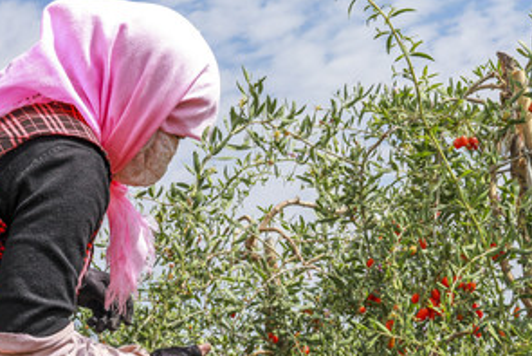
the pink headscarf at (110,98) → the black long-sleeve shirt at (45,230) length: 0.9 ft
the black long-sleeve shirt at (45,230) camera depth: 5.7 ft
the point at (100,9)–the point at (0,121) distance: 0.8 ft
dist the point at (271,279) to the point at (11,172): 2.5 ft
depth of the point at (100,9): 6.3 ft
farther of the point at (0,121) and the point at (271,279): the point at (271,279)
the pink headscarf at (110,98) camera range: 6.3 ft
